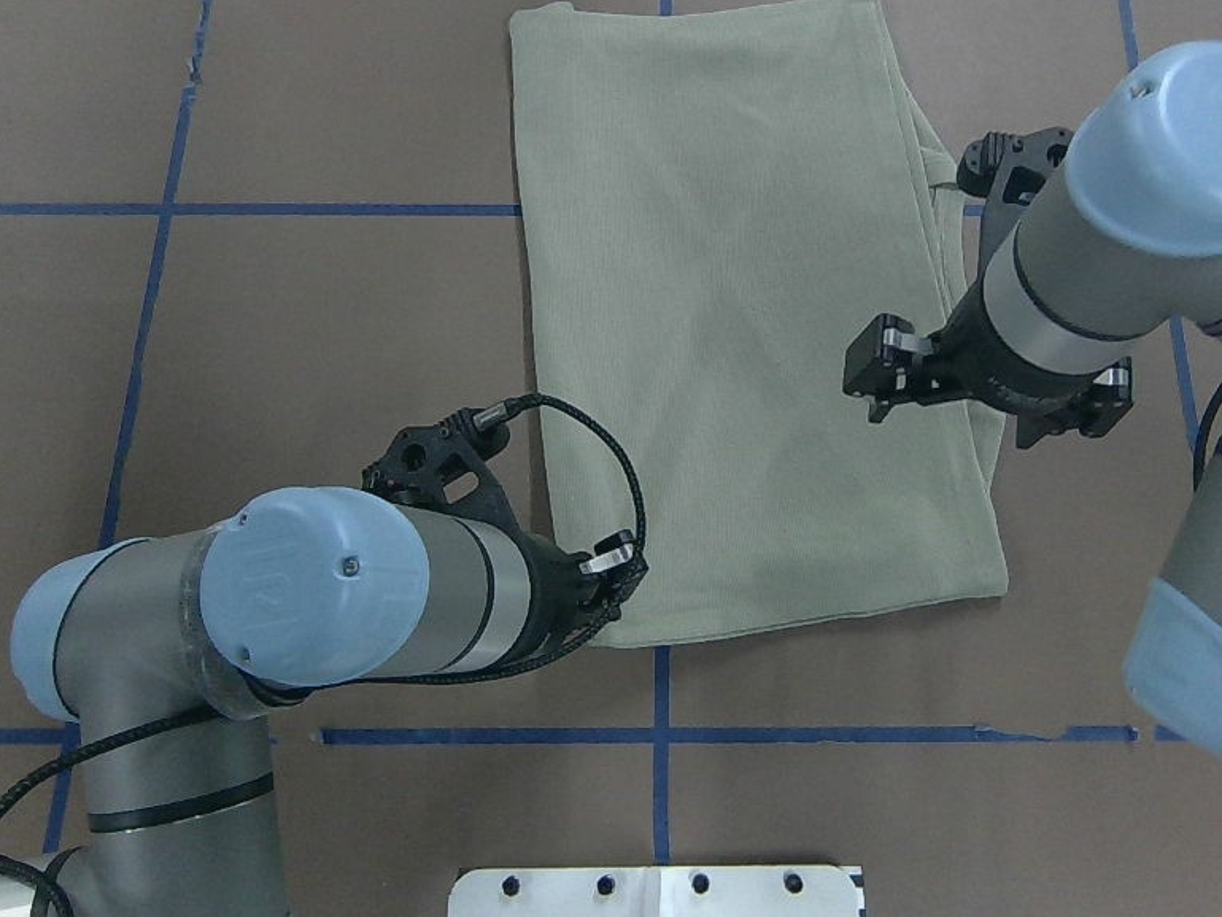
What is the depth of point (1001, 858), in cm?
73.2
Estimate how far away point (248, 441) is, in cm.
82.6
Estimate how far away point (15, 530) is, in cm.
80.0
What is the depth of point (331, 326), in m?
0.860
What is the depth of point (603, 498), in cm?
77.1
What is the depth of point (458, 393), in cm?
84.5
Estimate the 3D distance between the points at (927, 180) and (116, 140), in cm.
66.8
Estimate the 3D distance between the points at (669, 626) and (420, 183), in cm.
41.3
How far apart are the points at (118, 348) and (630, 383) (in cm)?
39.5
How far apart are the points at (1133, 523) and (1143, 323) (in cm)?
40.0
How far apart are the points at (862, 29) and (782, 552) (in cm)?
45.1
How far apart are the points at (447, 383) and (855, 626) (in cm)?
35.3
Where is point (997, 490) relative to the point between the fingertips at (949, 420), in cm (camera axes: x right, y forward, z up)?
6.7, 13.7, -6.1
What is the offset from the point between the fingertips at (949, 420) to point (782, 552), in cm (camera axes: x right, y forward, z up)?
-9.4, 10.2, -10.0
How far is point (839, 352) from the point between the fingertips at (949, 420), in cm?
18.1
